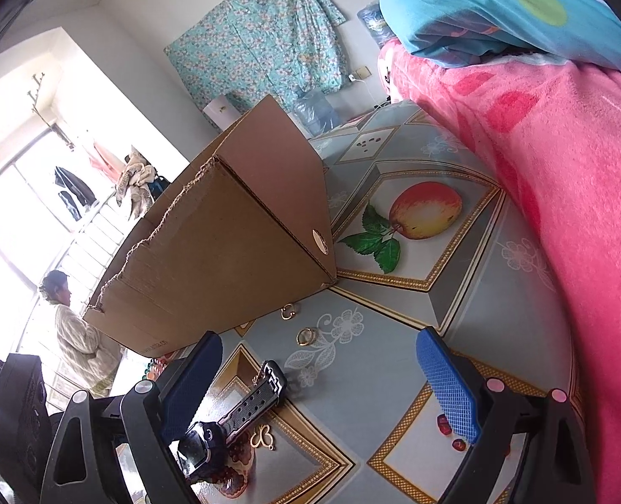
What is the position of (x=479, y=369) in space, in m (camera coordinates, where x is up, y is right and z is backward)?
(-0.049, 0.072, -0.086)

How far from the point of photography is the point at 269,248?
5.81 inches

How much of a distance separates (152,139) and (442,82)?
1943 mm

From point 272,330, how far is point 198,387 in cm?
10.1

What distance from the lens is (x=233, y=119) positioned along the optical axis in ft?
5.864

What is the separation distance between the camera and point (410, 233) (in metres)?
0.162

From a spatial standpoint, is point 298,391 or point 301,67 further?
point 301,67

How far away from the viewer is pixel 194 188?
0.389 feet

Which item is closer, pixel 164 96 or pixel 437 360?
pixel 437 360

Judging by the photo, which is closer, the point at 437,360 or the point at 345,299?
the point at 437,360

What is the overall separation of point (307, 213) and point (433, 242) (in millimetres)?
88

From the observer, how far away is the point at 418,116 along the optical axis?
10.37 inches

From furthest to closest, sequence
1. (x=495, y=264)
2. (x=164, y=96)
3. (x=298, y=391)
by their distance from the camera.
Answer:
(x=164, y=96) → (x=298, y=391) → (x=495, y=264)

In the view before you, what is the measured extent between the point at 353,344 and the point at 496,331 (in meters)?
0.077

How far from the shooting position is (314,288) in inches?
6.92

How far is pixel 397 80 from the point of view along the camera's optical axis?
42.8 cm

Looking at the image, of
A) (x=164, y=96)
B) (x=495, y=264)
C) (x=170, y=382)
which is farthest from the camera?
(x=164, y=96)

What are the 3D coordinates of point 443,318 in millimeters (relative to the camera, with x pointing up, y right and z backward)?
(-32, 65, -113)

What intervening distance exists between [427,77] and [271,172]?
30.1 centimetres

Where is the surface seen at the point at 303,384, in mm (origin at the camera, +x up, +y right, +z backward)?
(-78, -4, -139)

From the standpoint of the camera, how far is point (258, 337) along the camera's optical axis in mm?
191

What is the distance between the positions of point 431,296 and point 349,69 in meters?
2.037

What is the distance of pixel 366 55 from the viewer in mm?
1491
